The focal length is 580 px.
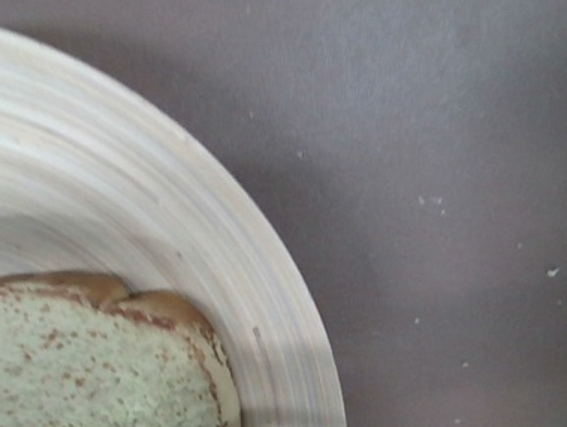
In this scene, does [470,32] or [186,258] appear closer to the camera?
[186,258]

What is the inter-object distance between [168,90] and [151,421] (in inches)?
4.61

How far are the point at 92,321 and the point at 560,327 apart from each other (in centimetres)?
17.7

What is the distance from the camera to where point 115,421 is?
19.0 cm

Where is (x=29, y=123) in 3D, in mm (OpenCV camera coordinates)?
(-79, -28, 176)

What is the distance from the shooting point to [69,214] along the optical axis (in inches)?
7.50

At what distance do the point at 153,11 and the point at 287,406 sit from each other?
0.144 meters

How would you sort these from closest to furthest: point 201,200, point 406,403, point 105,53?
point 201,200, point 105,53, point 406,403

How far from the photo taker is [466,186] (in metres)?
0.222

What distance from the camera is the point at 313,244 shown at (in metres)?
0.221

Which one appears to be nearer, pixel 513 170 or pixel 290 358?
pixel 290 358

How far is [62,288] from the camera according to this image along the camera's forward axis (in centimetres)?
18.4

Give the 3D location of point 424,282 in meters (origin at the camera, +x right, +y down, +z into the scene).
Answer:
(0.053, 0.027, 0.225)

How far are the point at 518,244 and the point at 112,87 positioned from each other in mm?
157

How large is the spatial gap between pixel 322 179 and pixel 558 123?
0.285ft

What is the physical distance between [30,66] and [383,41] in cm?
11.9

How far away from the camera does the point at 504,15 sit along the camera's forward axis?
0.216 meters

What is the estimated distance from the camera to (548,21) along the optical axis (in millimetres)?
217

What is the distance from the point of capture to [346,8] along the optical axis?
0.693 ft

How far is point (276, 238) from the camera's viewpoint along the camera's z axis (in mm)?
176

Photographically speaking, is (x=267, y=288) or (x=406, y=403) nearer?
(x=267, y=288)

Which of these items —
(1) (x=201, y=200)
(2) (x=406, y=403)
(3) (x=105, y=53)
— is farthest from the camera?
(2) (x=406, y=403)

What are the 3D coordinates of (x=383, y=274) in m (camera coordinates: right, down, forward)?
(0.038, 0.024, 0.224)
